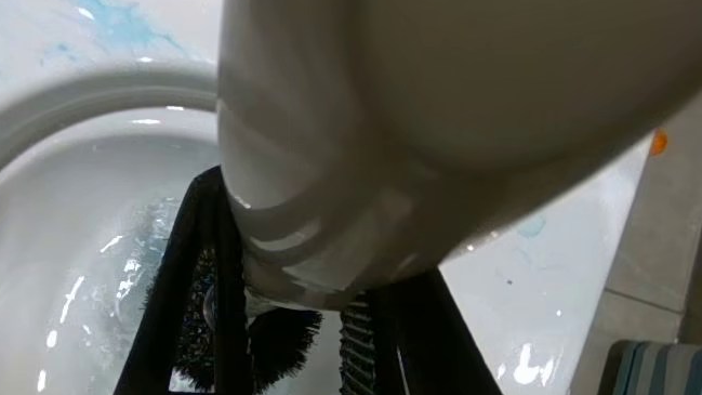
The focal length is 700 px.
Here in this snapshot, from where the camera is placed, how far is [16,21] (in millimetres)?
313

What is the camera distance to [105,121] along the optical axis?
374mm

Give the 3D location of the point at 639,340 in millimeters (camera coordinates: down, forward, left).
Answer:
(144, 755, -283)

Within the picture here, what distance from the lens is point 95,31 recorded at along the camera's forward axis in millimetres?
317

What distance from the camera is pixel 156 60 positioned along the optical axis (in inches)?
12.60

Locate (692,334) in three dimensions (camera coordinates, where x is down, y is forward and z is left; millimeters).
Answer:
(134, 738, -324)

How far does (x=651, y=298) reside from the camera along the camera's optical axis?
2.509 ft

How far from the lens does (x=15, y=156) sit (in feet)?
1.18

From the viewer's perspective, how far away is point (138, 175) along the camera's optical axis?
420 millimetres

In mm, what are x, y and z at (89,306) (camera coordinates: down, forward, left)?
(73, 446, 176)

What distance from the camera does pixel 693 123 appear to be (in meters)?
0.81

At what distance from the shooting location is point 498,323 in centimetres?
32.7
